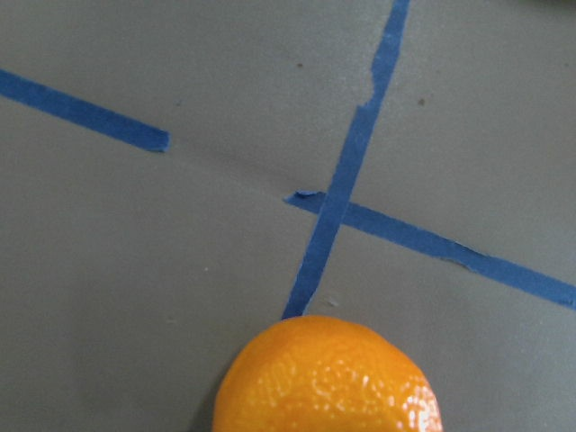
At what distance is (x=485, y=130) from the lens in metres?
0.18

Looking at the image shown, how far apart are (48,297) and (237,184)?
8.4 cm

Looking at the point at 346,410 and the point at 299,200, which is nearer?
the point at 346,410

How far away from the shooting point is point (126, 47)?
16.9 centimetres

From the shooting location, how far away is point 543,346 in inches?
6.97

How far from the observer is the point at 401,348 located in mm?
170

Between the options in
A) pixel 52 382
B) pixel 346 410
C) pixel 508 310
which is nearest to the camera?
pixel 346 410

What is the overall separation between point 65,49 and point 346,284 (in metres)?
0.15

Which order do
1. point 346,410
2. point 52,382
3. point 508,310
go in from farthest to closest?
point 508,310 > point 52,382 > point 346,410

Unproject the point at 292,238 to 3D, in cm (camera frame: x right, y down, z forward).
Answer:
(0.2, 1.0, 16.9)

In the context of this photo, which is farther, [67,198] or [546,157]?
[546,157]

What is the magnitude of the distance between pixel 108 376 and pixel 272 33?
5.99 inches

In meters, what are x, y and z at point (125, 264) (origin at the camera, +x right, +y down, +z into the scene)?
(-0.063, 0.019, 0.162)

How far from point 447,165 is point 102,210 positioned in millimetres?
144

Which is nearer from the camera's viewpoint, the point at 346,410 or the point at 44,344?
the point at 346,410

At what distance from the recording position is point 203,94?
6.71 inches

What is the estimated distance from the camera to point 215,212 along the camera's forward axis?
0.17 meters

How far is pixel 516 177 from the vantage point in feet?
0.60

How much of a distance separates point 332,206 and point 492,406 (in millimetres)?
107

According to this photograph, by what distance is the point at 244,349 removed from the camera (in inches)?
5.81

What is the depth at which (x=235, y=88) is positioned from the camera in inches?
6.77

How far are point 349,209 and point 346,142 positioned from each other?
0.03 metres

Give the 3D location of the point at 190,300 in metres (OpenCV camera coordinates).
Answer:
(-0.038, 0.034, 0.163)
